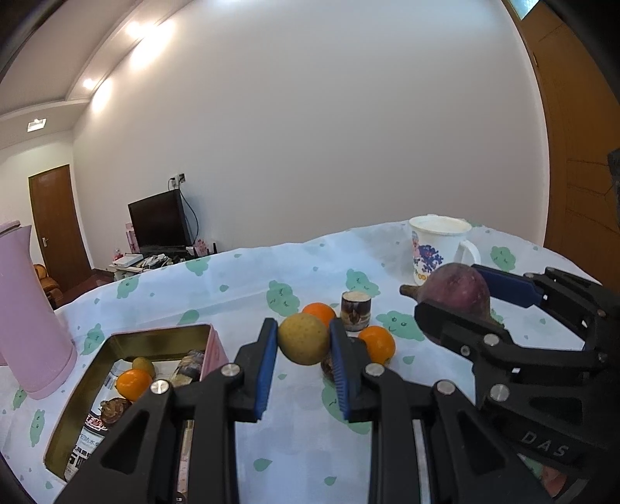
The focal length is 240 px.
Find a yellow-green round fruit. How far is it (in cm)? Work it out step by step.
Location: (302, 333)
Endpoints: (303, 313), (303, 365)
Span in the image = 365 − 313 = 52 px
Physical span ≈ 2.5 cm
Distance = focal length × physical span / span in the image = 240 × 2.5 / 52 = 11.5 cm
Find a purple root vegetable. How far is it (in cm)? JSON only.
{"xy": [455, 284], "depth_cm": 10.6}
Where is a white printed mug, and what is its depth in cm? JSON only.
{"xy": [438, 237], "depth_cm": 27.5}
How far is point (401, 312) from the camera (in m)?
0.280
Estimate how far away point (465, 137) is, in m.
0.892
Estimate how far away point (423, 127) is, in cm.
96.1
